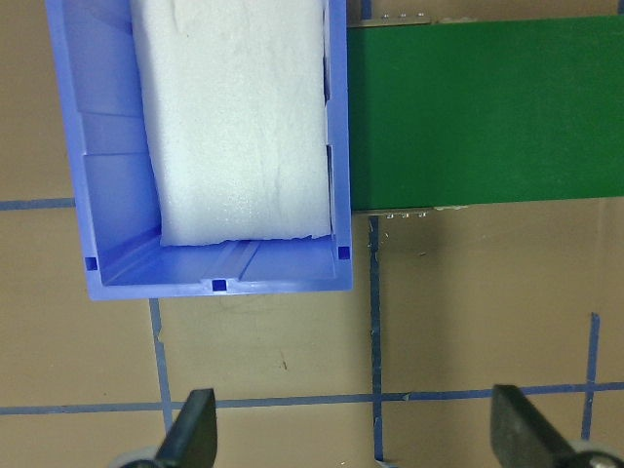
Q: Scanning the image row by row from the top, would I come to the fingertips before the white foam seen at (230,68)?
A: No
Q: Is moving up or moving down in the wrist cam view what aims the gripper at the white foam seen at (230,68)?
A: Up
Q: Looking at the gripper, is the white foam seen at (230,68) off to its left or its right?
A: Left
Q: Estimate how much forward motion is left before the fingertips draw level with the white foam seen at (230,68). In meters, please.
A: Approximately 0.270 m
